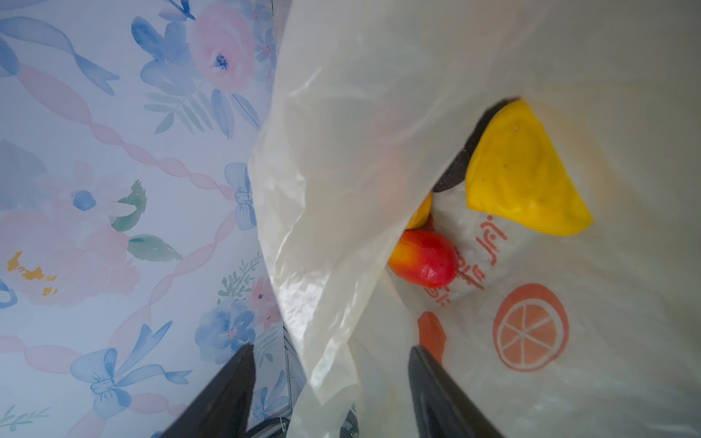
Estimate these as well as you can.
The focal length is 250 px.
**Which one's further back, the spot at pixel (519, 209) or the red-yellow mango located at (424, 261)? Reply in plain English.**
The red-yellow mango located at (424, 261), I'd say.

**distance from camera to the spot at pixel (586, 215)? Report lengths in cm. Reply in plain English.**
13.4 centimetres or so.

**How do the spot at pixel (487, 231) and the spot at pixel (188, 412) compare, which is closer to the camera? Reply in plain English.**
The spot at pixel (188, 412) is the nearer one.

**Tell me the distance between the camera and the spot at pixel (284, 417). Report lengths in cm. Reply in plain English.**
Looks like 71.1 centimetres.

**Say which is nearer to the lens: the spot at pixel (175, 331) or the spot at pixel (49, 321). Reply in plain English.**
The spot at pixel (49, 321) is closest.

